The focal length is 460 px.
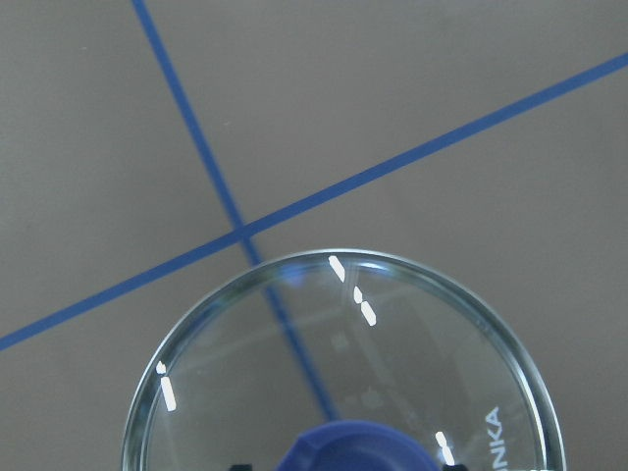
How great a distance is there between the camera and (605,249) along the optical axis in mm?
353

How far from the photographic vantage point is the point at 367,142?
1.217 ft

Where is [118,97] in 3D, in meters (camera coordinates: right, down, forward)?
(-0.168, -0.120, 0.390)

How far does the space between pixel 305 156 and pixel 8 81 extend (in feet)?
0.896

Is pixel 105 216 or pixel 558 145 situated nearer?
pixel 558 145

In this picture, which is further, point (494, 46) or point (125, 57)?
point (125, 57)

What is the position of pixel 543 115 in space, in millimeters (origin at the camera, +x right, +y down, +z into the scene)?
(182, -97, 362)

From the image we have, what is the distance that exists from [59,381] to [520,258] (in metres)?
0.391

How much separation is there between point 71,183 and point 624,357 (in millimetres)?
469

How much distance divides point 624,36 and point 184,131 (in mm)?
364

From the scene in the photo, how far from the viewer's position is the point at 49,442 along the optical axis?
0.380 meters

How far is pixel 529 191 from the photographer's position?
0.360 meters

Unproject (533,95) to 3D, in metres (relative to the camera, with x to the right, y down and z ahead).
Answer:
(0.175, -0.113, 0.363)

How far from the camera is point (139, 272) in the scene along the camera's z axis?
38.1 centimetres

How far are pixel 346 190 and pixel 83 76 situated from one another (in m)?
0.249

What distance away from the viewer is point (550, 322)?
1.160ft

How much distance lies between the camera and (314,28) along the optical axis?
379mm

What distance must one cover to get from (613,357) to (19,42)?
56.1cm

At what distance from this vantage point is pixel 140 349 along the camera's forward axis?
377 mm

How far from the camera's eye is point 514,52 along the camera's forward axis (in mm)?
366
